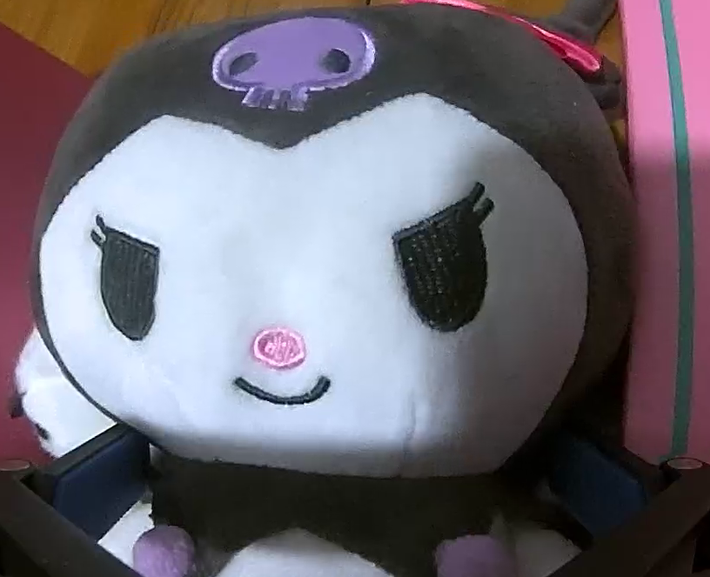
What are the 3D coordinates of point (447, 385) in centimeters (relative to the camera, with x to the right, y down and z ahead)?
(1.5, 1.6, 10.6)

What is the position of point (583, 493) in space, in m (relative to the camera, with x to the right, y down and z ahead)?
(0.040, 0.036, 0.105)

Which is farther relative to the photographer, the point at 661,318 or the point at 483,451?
the point at 661,318

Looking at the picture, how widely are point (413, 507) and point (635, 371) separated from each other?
0.066 m

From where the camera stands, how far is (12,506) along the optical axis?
0.076 metres

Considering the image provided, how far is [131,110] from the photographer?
12.1 cm

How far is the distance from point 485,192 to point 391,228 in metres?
0.017

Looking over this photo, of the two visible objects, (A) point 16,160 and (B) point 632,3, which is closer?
(B) point 632,3

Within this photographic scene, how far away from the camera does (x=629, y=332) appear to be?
0.141 m

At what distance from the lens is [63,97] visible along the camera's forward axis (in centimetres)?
26.2

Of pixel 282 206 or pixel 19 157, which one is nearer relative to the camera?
pixel 282 206

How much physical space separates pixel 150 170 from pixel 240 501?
62mm

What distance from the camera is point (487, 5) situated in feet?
0.742

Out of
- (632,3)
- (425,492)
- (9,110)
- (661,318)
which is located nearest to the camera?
(425,492)

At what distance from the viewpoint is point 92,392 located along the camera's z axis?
0.394 feet

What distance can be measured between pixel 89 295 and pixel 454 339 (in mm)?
67

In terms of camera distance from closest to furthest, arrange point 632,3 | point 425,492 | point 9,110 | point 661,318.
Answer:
point 425,492 → point 661,318 → point 632,3 → point 9,110

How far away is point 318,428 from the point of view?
0.107 metres

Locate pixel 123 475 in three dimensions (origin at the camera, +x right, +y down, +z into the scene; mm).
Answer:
(-43, 35, 111)

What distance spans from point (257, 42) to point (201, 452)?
80mm

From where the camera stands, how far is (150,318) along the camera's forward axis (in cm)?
11.0

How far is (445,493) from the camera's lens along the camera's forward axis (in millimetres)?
106

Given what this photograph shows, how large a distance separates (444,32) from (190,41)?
0.179 feet
